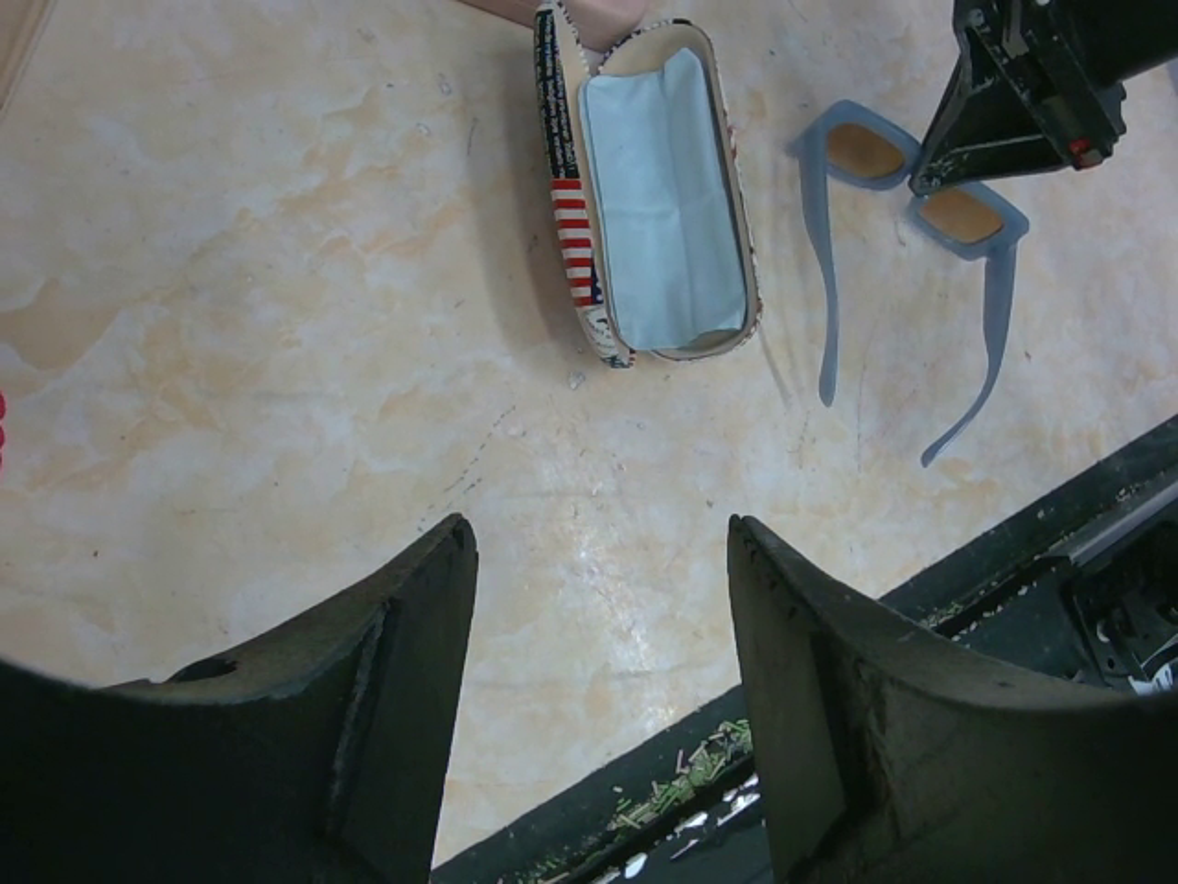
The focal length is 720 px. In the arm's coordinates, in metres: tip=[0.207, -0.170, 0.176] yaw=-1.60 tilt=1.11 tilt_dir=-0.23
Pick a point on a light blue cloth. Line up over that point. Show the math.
Light blue cloth: at (665, 207)
Where the gripper would land: (455, 562)
Offset right in the picture ≈ 0.088 m
Offset up in the picture ≈ 0.169 m
Picture right, in the arm's axes = (cos(yaw), sin(yaw)) = (cos(-1.60), sin(-1.60)) = (-0.029, -1.000)
Picture up, in the arm's axes = (-sin(yaw), cos(yaw)) = (1.000, -0.029)
Move = offset right × picture right + offset up × picture up = 0.088 × (-0.029, -1.000) + 0.169 × (1.000, -0.029) = (0.166, -0.093) m
Goal = tip + move = (0.207, -0.170) + (0.166, -0.093) = (0.373, -0.263) m
Length of the move = √(0.166² + (-0.093)²) = 0.190 m
Already lined up (within 0.02 m)? 0.190 ≥ 0.02, so no
